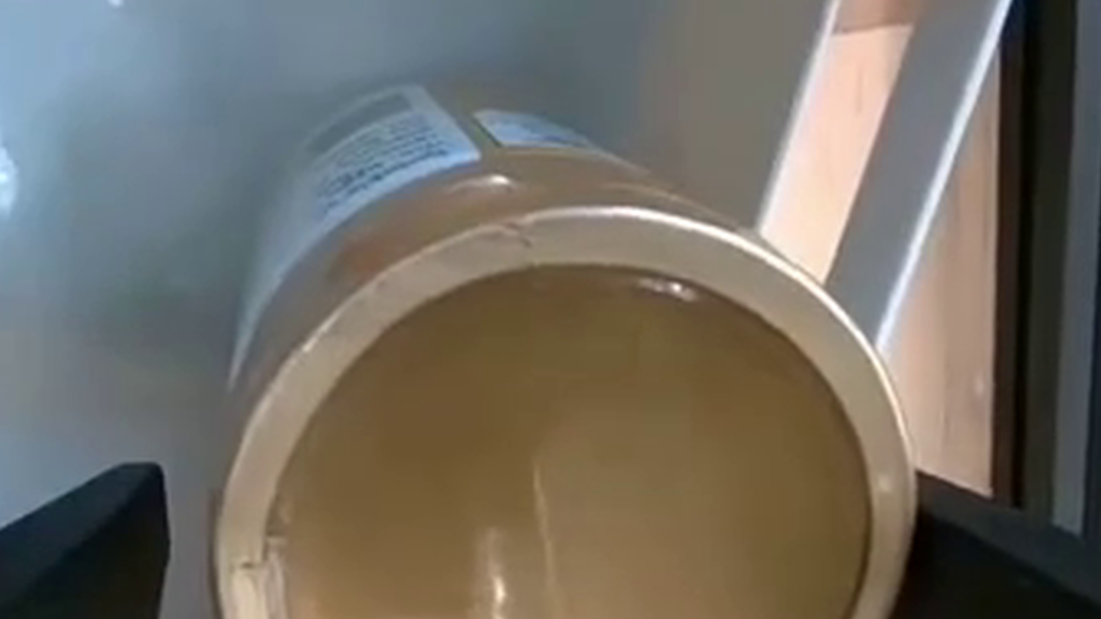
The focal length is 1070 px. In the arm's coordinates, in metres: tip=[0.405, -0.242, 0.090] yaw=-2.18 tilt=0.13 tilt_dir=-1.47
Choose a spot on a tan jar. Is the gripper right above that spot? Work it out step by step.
Tan jar: pixel (571, 492)
Spot straight below the gripper: (526, 516)
Offset right in the picture ≈ -0.001 m
Offset up in the picture ≈ 0.012 m
Picture right, in the arm's axes = (cos(yaw), sin(yaw)) = (cos(-2.18), sin(-2.18)) = (-0.572, -0.820)
Picture up, in the arm's axes = (-sin(yaw), cos(yaw)) = (0.820, -0.572)
Move = offset right × picture right + offset up × picture up = -0.001 × (-0.572, -0.820) + 0.012 × (0.820, -0.572) = (0.010, -0.006) m
Target = tip + move = (0.405, -0.242) + (0.010, -0.006) = (0.415, -0.248) m
Distance to move = √(0.010² + (-0.006)²) = 0.012 m
Lined up (within 0.02 m)? 0.012 < 0.02, so yes
